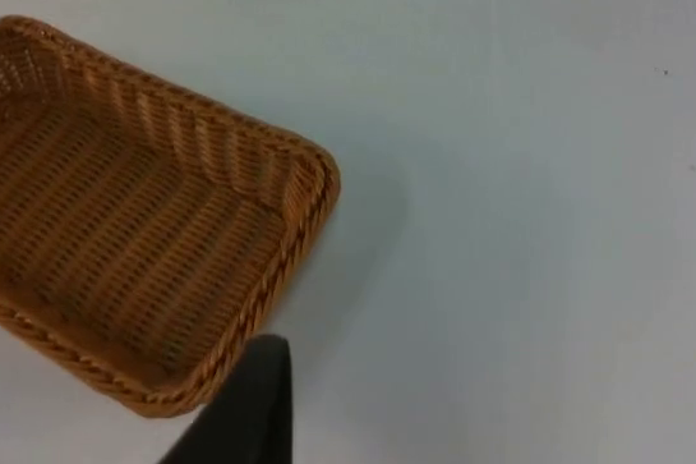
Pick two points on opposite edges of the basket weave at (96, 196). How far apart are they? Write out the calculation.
True span ≈ 19.2 cm
Opposite edges: (19, 336), (161, 80)
Apparent span = √((161 − 19)² + (336 − 80)²) = 293 px
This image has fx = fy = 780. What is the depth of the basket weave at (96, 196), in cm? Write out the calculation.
Distance from the camera = focal length × true span ÷ apparent span = 780 × 19.2 ÷ 293 = 51.1 cm
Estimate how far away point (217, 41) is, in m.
0.65
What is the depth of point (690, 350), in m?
0.49
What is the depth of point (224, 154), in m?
0.53
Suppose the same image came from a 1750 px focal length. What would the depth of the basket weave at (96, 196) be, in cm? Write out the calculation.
Distance from the camera = focal length × true span ÷ apparent span = 1750 × 19.2 ÷ 293 = 114.7 cm
